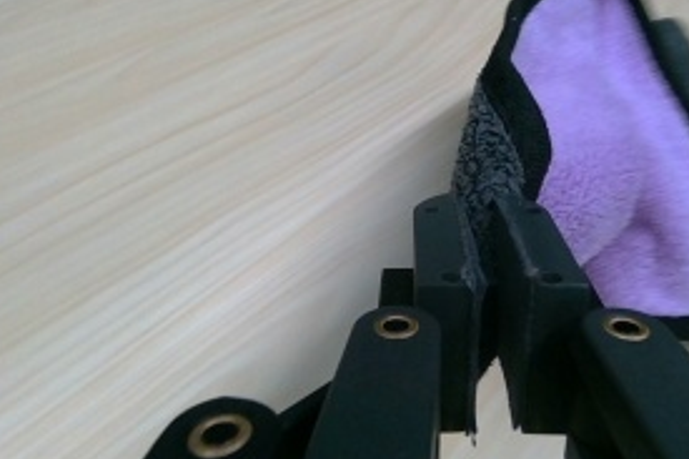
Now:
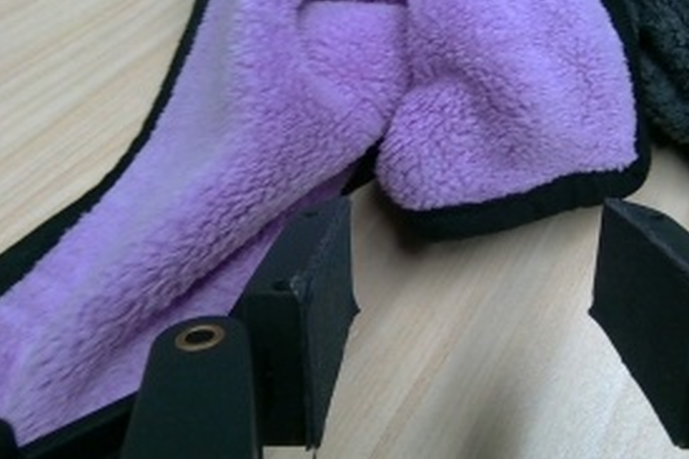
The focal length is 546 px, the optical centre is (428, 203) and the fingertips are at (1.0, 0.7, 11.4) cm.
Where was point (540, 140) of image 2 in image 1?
out of view
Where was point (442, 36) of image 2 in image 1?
[648, 202]
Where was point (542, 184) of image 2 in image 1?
[686, 315]
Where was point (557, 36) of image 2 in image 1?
out of view
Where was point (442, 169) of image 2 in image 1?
[627, 287]
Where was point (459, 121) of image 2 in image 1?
[642, 259]
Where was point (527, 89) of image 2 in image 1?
out of view
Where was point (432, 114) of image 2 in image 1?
[626, 250]
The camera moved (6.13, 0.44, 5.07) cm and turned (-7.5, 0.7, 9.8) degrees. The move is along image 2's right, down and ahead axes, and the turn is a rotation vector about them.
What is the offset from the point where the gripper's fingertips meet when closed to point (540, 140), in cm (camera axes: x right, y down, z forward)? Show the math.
Match in image 1: out of view, so can't triangulate
Depth by eye ≈ 13.5 cm
Right of the camera = (x − centre x) × depth ÷ focal length = (540 − 428) × 13.5 ÷ 546 = 2.8 cm
Down from the camera = (y − centre y) × depth ÷ focal length = (140 − 203) × 13.5 ÷ 546 = -1.6 cm
Offset = (right, down, depth) − fingertips = (2.8, -1.6, 13.5) − (1.0, 0.7, 11.4) = (1.8, -2.3, 2.1) cm
Between the fingers? no
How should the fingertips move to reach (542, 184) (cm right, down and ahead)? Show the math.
Match in image 1: (686, 315)
Lens distortion: small
Without the rotation = (686, 315) rotated by (7.5, -0.7, -9.8) degrees = (684, 198)
Disparity in x = 684 − 542 = 142 px
Pixels from centre = 684 − 428 = 256 px
Depth = (focal length × move right − pixels from centre × move ahead) ÷ disparity = (546 × 6.13 − 256 × 5.07) ÷ 142 = (3346.98 − 1297.92) ÷ 142 = 2049.06 ÷ 142 = 14.4 cm
Right of the camera = (x − centre x) × depth ÷ focal length = (542 − 428) × 14.4 ÷ 546 = 3.0 cm
Down from the camera = (y − centre y) × depth ÷ focal length = (184 − 203) × 14.4 ÷ 546 = -0.5 cm
Offset = (right, down, depth) − fingertips = (3.0, -0.5, 14.4) − (1.0, 0.7, 11.4) = (2.0, -1.2, 3.0) cm
Between the fingers? no
